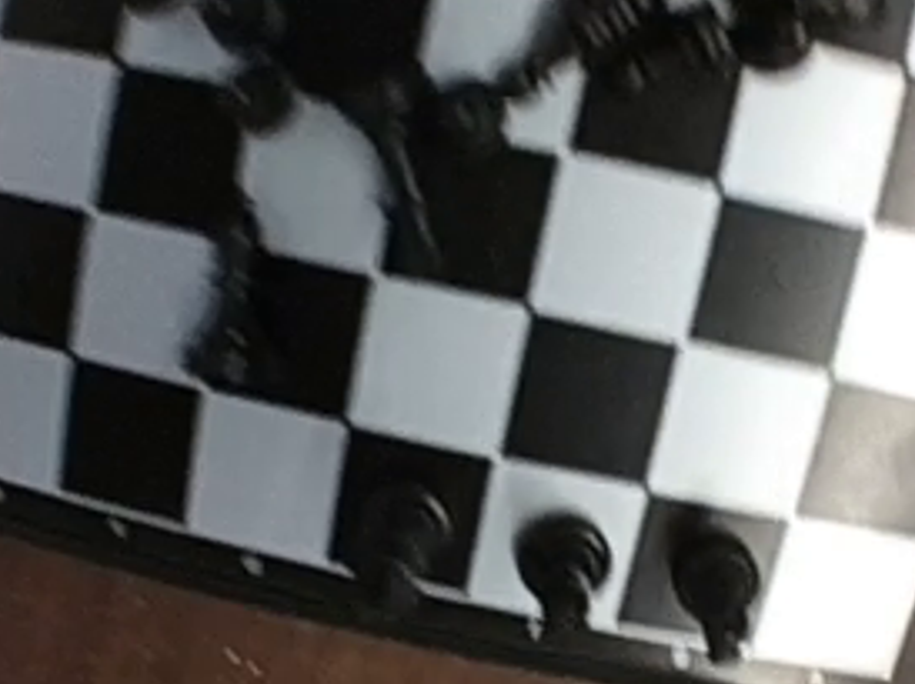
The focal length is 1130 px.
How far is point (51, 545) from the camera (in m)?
0.232
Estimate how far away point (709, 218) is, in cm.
22.2
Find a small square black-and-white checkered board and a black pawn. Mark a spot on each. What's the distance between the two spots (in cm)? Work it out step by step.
Small square black-and-white checkered board: at (746, 301), depth: about 22.5 cm
Black pawn: at (559, 552), depth: about 22.3 cm
Gap across the image: about 6.3 cm
Depth gap = 22.5 - 22.3 = 0.2 cm
Straight-line distance = sqrt(gap across the image^2 + depth gap^2) = sqrt(6.3^2 + 0.2^2) = 6.3 cm
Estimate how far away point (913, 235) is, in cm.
22.3
